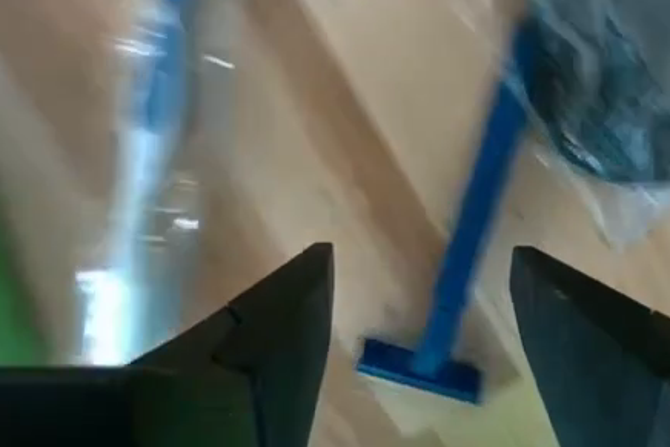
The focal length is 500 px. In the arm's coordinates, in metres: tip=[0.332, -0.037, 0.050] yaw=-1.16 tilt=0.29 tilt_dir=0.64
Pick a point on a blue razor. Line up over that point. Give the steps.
Blue razor: at (457, 278)
Where the gripper would land: (423, 243)
Gap right in the picture ≈ 0.010 m
Gap up in the picture ≈ -0.010 m
Picture right, in the arm's axes = (cos(yaw), sin(yaw)) = (cos(-1.16), sin(-1.16)) = (0.399, -0.917)
Picture up, in the arm's axes = (-sin(yaw), cos(yaw)) = (0.917, 0.399)
Move = gap right × picture right + gap up × picture up = 0.010 × (0.399, -0.917) + (-0.010) × (0.917, 0.399) = (-0.005, -0.013) m
Target = tip + move = (0.332, -0.037) + (-0.005, -0.013) = (0.327, -0.050) m
Distance to move = √((-0.005)² + (-0.013)²) = 0.014 m
Lined up before moving (within 0.02 m)? 0.014 < 0.02, so yes
